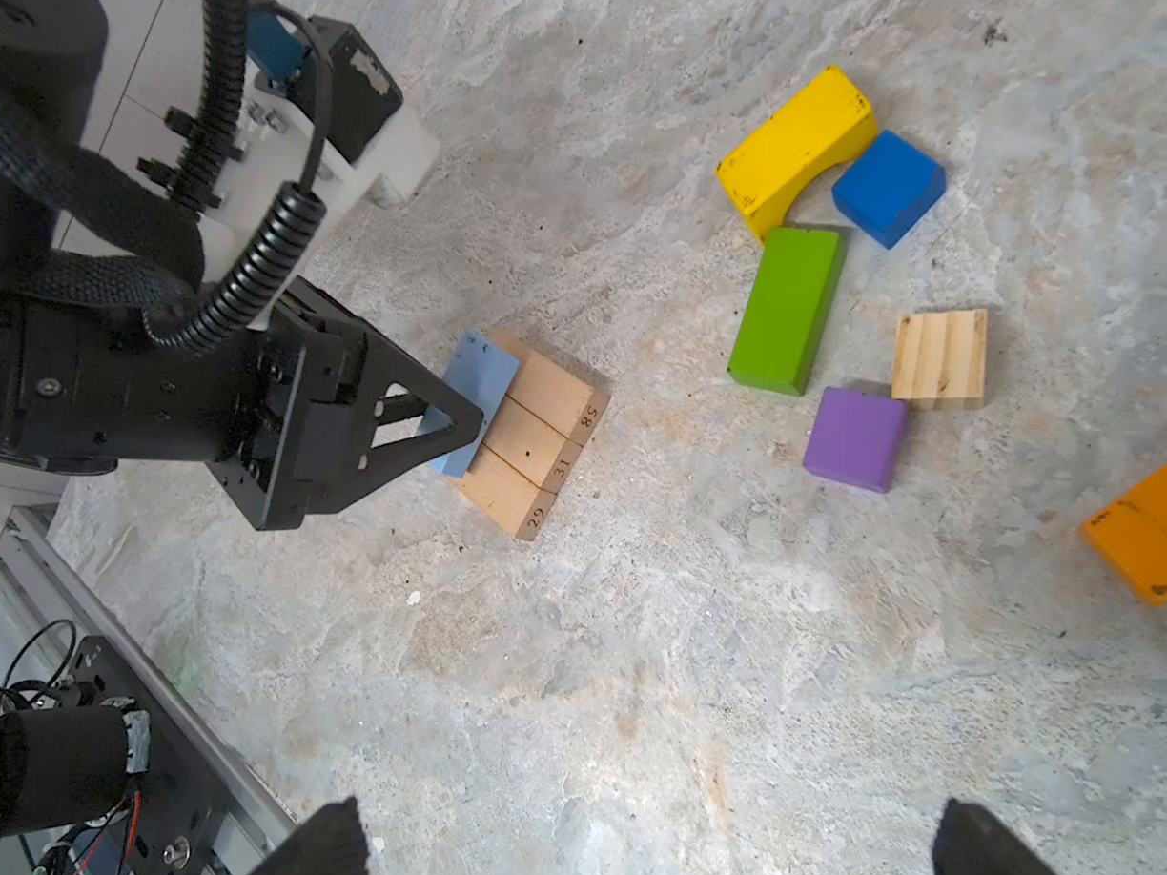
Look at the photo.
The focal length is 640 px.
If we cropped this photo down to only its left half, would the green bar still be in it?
no
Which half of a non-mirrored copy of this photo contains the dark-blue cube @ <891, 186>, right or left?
right
